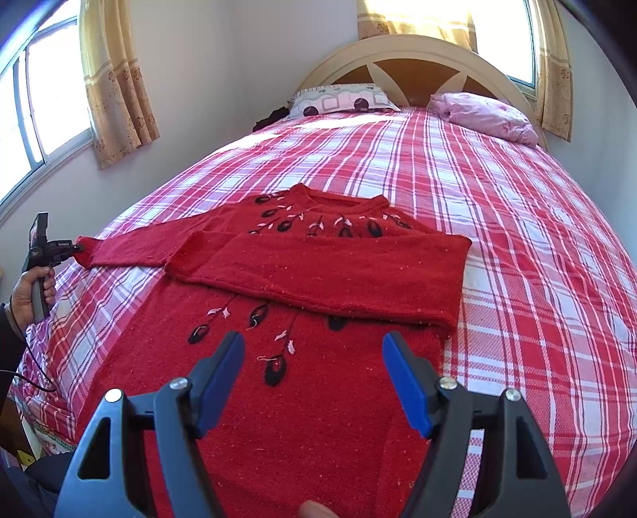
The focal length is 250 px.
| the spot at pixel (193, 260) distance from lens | 12.8 inches. |
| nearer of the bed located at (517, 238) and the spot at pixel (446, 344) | The spot at pixel (446, 344). |
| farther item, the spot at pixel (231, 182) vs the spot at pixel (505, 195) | The spot at pixel (231, 182). |
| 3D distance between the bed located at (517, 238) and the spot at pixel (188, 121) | 75.8 inches. |
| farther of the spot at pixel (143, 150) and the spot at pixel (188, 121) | The spot at pixel (188, 121). |
